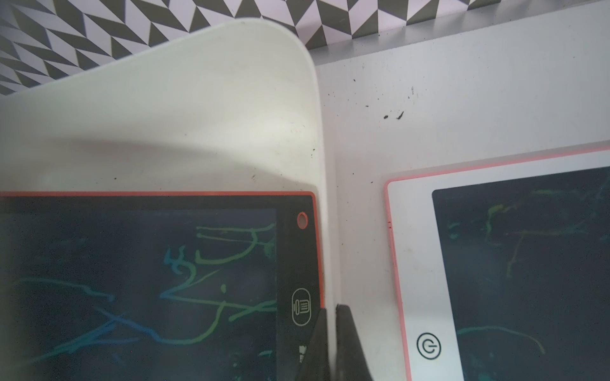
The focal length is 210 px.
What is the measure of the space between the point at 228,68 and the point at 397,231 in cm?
13.5

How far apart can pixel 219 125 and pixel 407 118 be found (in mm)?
140

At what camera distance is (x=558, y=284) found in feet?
0.372

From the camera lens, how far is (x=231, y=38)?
0.093 metres

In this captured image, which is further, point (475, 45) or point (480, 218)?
point (475, 45)

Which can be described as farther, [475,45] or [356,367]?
[475,45]

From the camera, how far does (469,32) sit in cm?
17.4

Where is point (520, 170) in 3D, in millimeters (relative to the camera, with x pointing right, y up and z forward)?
(130, 15, 133)

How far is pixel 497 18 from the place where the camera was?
0.555ft

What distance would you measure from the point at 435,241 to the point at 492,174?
0.180 ft

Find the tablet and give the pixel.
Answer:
(148, 280)

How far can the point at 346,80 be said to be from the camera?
0.624ft

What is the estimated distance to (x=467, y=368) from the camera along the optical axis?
115mm

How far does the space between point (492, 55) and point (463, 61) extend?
0.063 ft

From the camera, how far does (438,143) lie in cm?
15.3

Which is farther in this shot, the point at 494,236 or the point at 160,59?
the point at 494,236

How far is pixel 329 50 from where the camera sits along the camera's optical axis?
0.667 feet

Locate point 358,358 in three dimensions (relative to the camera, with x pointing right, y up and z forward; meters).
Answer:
(0.014, -0.045, 0.063)
